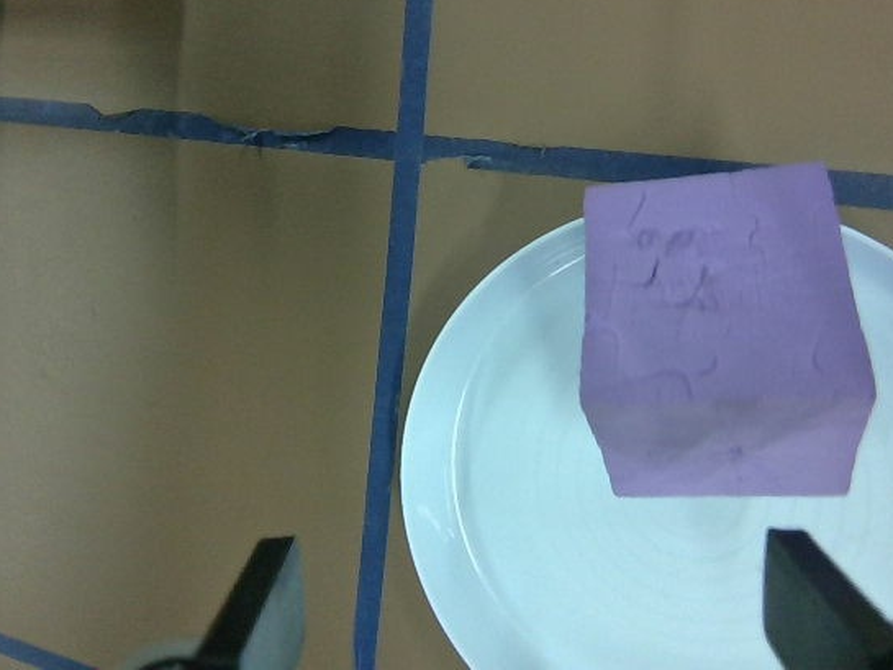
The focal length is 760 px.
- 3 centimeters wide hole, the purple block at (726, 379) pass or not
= no
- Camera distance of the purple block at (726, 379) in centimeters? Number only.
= 16
